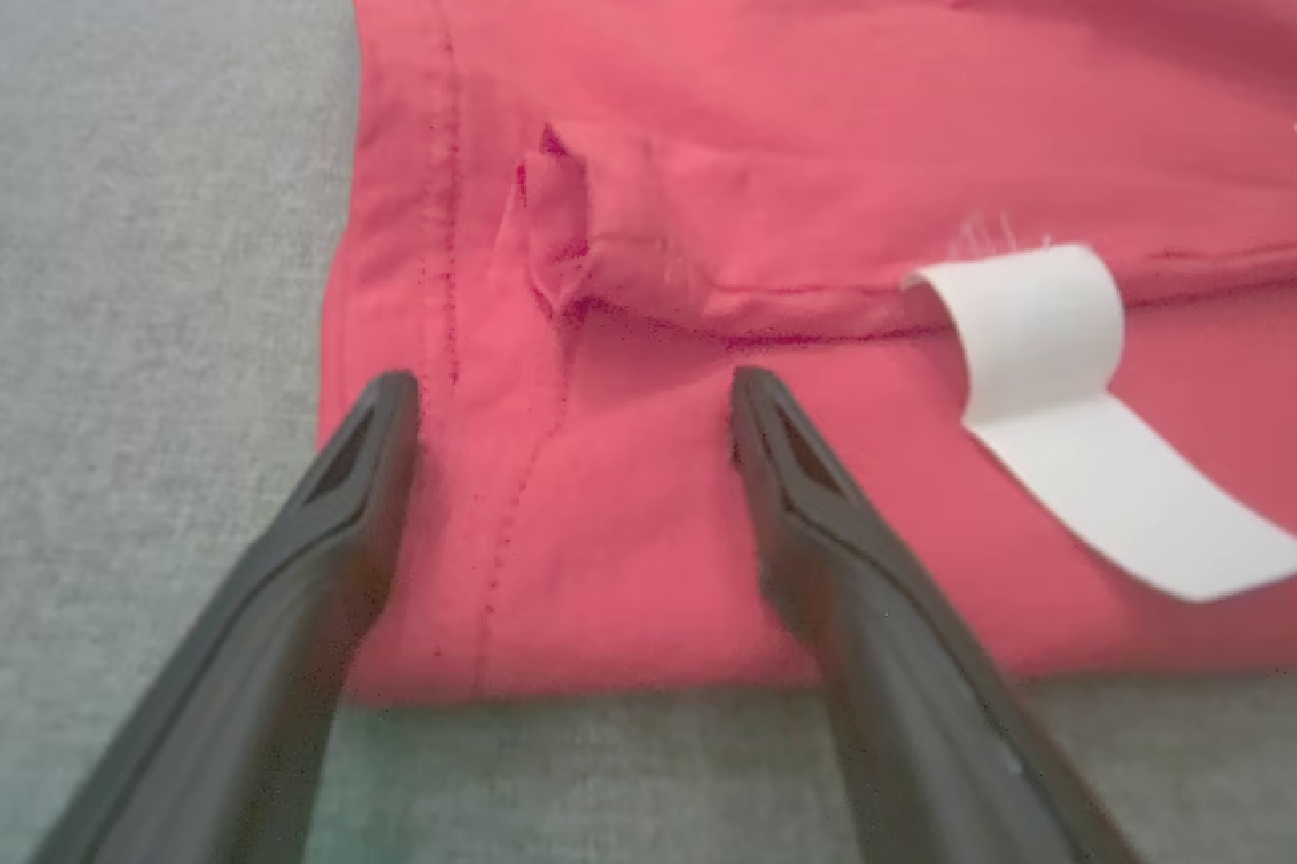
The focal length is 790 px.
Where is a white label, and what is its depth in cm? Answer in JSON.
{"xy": [1038, 310], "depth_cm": 11.2}
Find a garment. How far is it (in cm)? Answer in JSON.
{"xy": [680, 149], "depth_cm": 14.2}
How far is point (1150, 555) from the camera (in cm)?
9.6
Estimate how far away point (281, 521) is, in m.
0.078
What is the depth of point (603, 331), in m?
0.122
